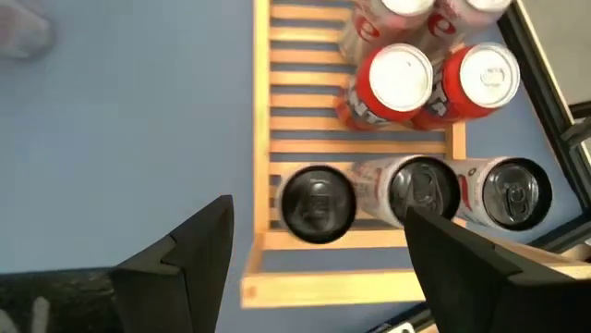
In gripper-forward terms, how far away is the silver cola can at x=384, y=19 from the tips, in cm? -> ~19.7 centimeters
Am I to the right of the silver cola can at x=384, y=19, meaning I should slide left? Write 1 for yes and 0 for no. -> 0
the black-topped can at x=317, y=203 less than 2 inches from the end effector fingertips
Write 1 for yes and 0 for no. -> 0
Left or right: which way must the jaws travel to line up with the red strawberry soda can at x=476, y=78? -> right
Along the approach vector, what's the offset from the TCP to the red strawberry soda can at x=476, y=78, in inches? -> ~5.9 inches
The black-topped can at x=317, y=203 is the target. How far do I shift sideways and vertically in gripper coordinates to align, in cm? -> 0.1 centimeters right, 4.3 centimeters down
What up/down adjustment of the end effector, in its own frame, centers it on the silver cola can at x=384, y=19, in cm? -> 8.6 centimeters up
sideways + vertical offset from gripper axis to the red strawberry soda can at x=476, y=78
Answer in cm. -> 12.9 centimeters right, 4.0 centimeters up
